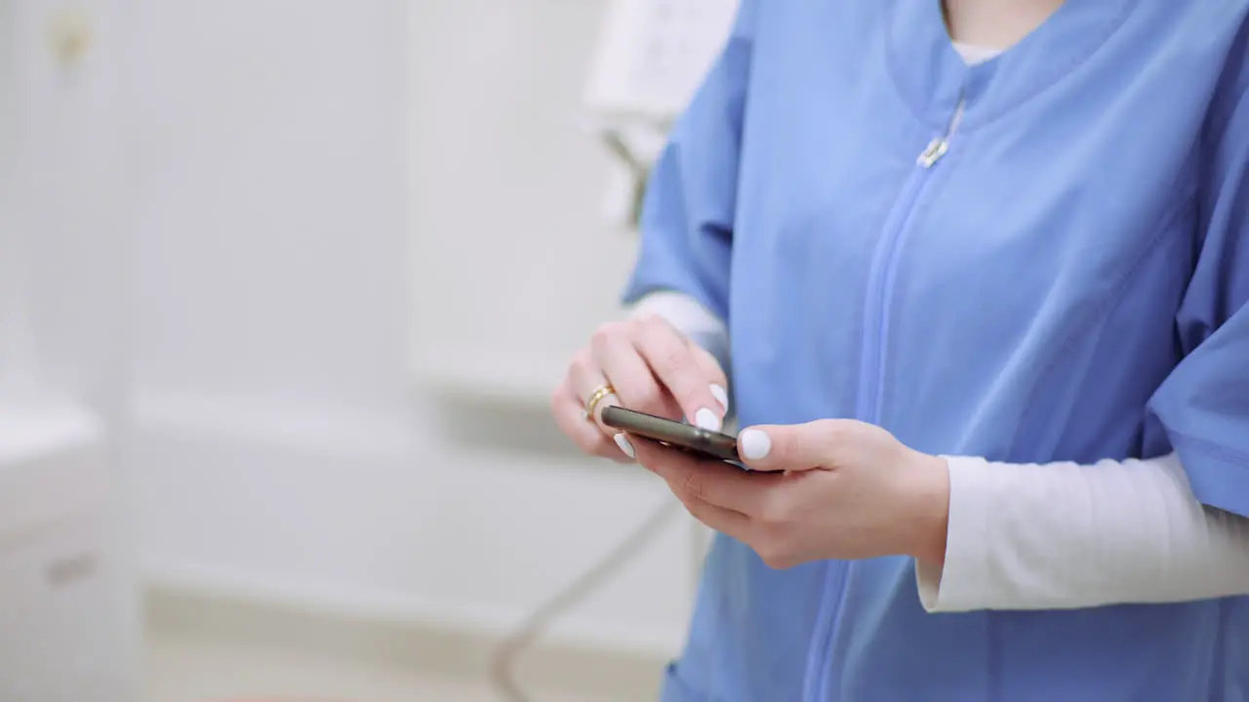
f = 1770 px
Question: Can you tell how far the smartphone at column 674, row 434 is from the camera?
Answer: 99.6 centimeters

